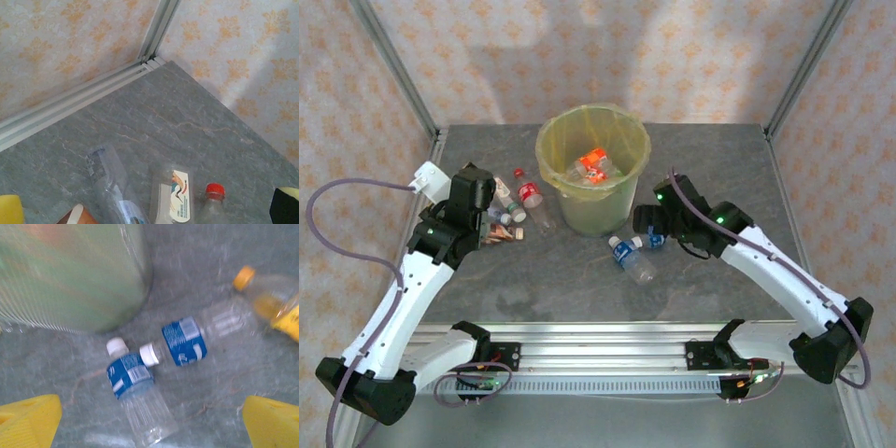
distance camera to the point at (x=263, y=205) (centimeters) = 49.2
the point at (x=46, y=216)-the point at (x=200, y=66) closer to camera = point at (x=46, y=216)
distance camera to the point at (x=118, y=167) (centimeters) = 37.9
